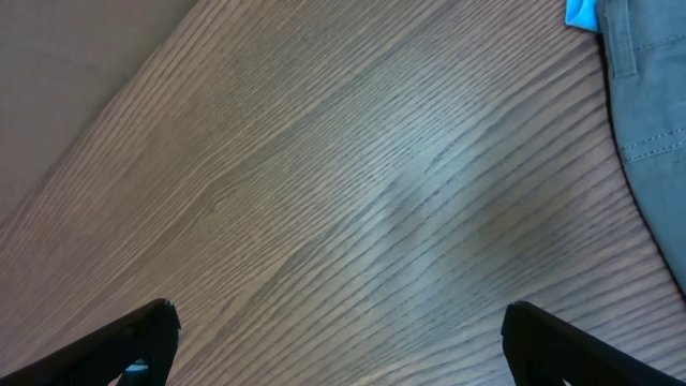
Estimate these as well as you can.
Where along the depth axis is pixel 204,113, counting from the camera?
approx. 33.5 centimeters
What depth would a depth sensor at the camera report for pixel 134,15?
approx. 31.7 centimeters
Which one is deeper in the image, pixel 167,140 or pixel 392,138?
pixel 167,140
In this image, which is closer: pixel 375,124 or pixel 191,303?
pixel 375,124
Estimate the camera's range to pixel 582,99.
approx. 23.1 centimeters
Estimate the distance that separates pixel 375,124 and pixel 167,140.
approx. 21.6 centimeters
